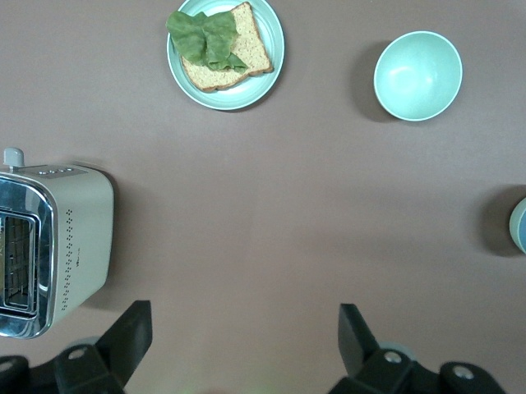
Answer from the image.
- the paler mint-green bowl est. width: 0.133 m
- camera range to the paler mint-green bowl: 0.535 m
